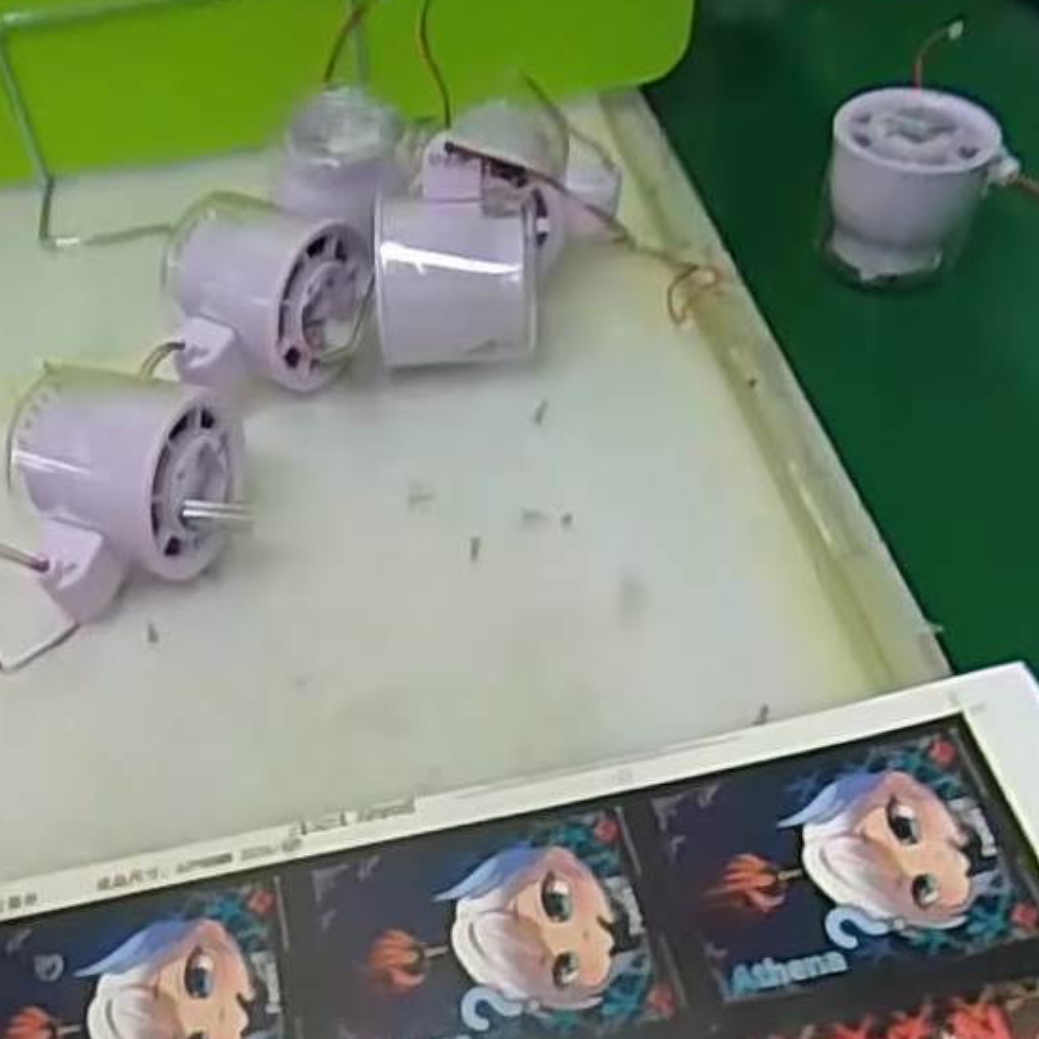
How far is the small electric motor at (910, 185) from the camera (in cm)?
50.5
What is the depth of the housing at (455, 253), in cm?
46.1
